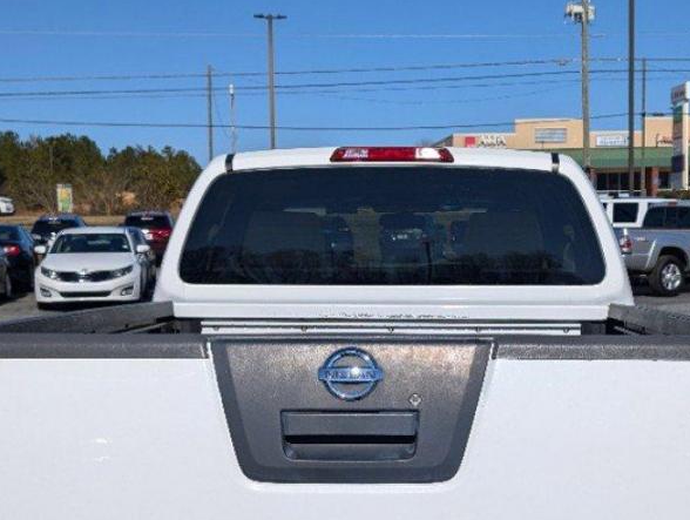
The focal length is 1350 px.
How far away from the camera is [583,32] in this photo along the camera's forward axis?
4760 cm

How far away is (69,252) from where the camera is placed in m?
24.7

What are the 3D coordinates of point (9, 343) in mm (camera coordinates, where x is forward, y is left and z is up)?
(3205, 780, -197)

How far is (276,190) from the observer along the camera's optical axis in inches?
200

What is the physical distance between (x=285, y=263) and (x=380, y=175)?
18.8 inches

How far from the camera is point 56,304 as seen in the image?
78.8 feet

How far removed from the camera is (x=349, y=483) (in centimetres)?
312

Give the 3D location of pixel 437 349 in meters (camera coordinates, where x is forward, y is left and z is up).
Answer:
(3.14, -0.22, -0.21)

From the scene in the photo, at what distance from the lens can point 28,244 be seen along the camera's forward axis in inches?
1235

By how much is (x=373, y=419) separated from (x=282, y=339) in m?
0.28

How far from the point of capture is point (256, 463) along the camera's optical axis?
3137 millimetres

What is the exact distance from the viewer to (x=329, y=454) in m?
3.17

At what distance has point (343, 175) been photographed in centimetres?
503

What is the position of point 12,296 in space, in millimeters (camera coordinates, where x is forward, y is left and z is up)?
(28824, 6946, -787)

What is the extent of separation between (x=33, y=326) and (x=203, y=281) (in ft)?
3.60
